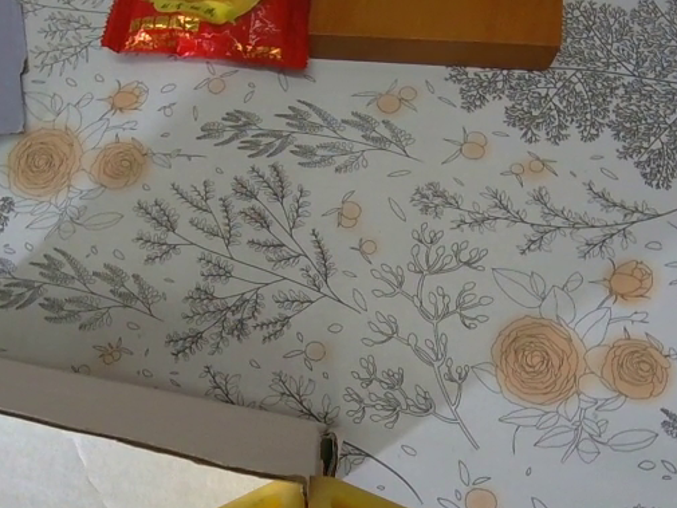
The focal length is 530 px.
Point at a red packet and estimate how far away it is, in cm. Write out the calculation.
Pixel: (270, 36)
Edges: (106, 28), (307, 28)
Size in the image = 307 - 106 = 201 px
Actual size: about 10.5 cm
Distance = focal length * actual size / size in the image = 530 * 10.5 / 201 = 27.7 cm
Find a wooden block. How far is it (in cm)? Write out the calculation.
Pixel: (504, 27)
Edges: (310, 28), (561, 28)
Size in the image = 561 - 310 = 251 px
Actual size: about 11.8 cm
Distance = focal length * actual size / size in the image = 530 * 11.8 / 251 = 24.9 cm
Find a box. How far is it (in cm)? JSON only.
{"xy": [73, 452], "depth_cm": 9.6}
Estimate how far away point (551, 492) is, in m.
0.216
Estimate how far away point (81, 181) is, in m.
0.267
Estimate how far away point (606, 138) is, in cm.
24.8
